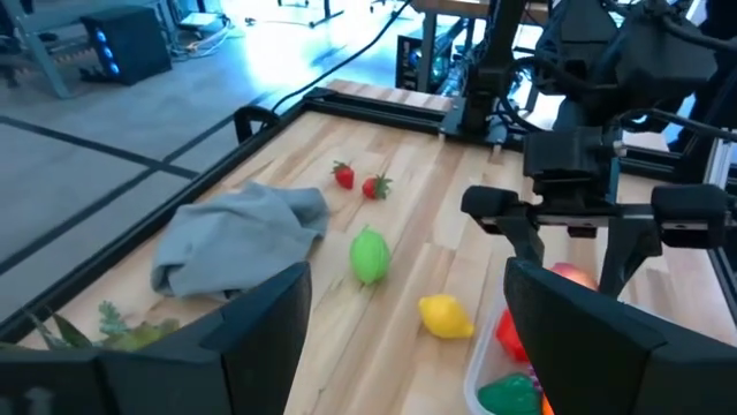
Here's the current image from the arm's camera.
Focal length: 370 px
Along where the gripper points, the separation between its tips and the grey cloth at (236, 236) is 312 mm.
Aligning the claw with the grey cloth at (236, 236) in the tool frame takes 174 mm to the left and 125 mm down.
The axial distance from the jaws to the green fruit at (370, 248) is 308 mm.
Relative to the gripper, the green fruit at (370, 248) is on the left.
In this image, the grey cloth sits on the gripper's left.
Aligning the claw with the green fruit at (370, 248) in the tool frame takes 14 mm to the left and 138 mm down.
